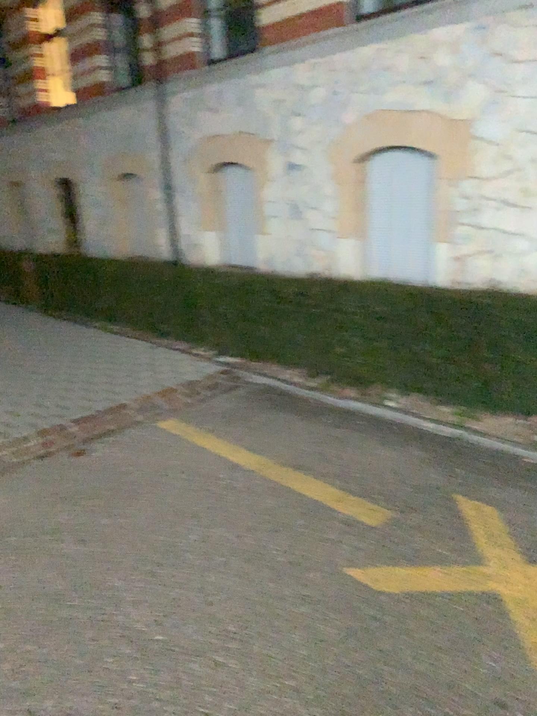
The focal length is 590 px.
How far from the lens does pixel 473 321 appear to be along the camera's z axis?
11.1 feet

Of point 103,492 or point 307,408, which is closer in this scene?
point 103,492

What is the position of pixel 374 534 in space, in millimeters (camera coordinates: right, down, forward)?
(468, 802, 2584)

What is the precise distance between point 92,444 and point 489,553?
2492 millimetres

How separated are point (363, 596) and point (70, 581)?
1.21 metres

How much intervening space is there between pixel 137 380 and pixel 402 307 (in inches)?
88.4

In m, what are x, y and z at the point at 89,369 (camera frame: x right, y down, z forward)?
(-1.48, 0.16, 4.95)

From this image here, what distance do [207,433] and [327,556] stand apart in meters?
1.55

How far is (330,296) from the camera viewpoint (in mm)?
3943

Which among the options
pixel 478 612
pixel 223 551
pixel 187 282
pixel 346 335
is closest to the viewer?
pixel 478 612

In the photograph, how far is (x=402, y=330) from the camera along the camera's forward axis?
12.1ft

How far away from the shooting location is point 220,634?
6.81 ft

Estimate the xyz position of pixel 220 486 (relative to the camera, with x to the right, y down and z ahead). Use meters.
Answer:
(-0.25, 0.73, 3.16)

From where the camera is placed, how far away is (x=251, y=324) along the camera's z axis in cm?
455

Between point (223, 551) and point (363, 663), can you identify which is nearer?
point (363, 663)

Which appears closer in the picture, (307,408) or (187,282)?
(307,408)

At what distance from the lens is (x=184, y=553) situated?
8.43 feet

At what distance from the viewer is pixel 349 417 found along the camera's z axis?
153 inches

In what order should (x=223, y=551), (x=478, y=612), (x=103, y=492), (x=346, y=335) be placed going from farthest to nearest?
(x=346, y=335), (x=103, y=492), (x=223, y=551), (x=478, y=612)

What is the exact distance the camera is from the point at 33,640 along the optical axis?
2129 millimetres

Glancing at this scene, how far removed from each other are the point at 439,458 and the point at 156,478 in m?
1.56

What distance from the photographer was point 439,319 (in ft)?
11.5

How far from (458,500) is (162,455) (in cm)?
173
